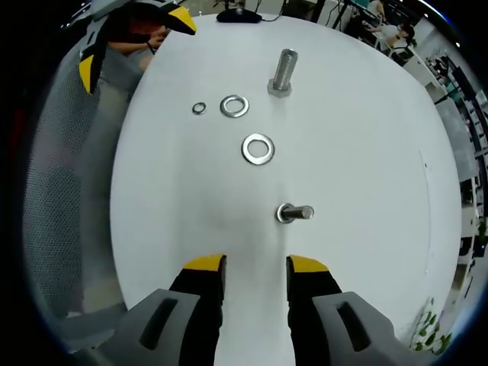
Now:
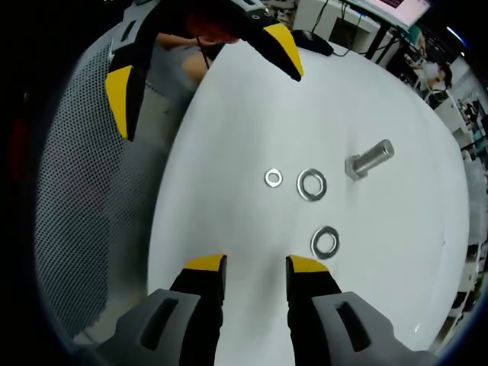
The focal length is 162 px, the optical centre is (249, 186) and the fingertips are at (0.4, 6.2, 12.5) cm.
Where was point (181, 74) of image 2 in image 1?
[131, 64]
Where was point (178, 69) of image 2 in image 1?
[130, 64]
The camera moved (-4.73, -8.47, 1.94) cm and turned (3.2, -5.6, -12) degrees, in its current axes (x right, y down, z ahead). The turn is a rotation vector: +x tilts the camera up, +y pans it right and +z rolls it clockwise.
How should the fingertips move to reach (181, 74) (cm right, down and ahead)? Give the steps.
Same point in image 1: (131, 64)
Lens distortion: too large to triangulate
Depth ≈ 17.2 cm
Right of the camera ≈ -9.5 cm
Down from the camera ≈ -15.7 cm
Offset = (right, down, depth) - fingertips = (-9.5, -15.7, 17.2) - (0.4, 6.2, 12.5) = (-9.9, -21.9, 4.7) cm
Between the fingers? no
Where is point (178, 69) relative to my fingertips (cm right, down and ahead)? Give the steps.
Same point in image 1: (130, 64)
Lens distortion: too large to triangulate
Depth ≈ 16.3 cm
Right of the camera ≈ -9.9 cm
Down from the camera ≈ -16.0 cm
Offset = (right, down, depth) - fingertips = (-9.9, -16.0, 16.3) - (0.4, 6.2, 12.5) = (-10.3, -22.2, 3.8) cm
Between the fingers? no
